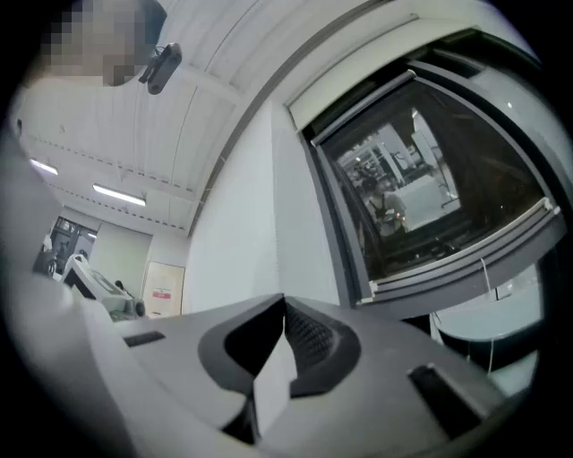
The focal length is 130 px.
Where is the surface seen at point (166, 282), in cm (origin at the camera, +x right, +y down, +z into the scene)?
(-124.5, 56.8, 105.9)

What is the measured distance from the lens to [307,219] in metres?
0.386

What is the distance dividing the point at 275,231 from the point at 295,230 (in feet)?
0.214

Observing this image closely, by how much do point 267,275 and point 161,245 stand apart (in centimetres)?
403.6

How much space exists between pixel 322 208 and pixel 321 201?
0.030m

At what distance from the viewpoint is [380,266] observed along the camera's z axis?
0.340 m

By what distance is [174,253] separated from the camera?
2.855m

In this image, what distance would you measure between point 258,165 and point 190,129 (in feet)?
5.102

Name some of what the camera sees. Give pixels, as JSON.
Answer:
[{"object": "rail", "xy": [465, 256]}]

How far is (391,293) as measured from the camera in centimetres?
28.6

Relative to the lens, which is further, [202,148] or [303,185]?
[202,148]

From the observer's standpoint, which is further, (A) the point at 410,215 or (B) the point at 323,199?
(B) the point at 323,199

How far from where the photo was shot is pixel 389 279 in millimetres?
307

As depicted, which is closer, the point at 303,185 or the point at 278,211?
the point at 278,211

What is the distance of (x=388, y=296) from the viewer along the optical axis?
0.290 meters

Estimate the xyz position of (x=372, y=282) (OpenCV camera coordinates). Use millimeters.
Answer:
(247, 158, 334)

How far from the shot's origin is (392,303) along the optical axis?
0.276 meters

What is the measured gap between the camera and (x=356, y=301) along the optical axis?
0.342 meters
